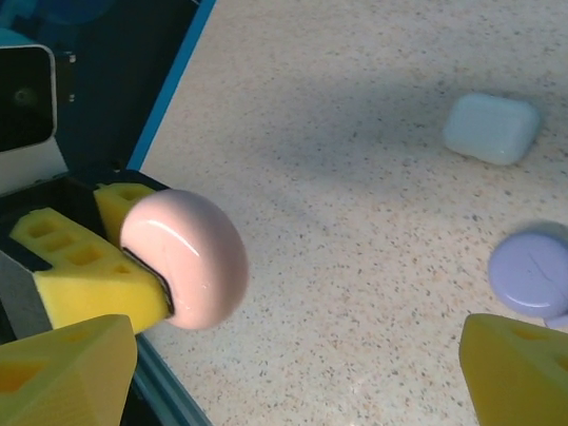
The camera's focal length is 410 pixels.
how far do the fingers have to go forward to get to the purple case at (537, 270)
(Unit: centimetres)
11.5 centimetres
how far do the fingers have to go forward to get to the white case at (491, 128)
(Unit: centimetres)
19.2 centimetres
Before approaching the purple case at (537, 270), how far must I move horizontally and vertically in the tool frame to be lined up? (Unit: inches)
5.3 inches right, then 2.9 inches down
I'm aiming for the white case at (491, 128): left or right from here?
right
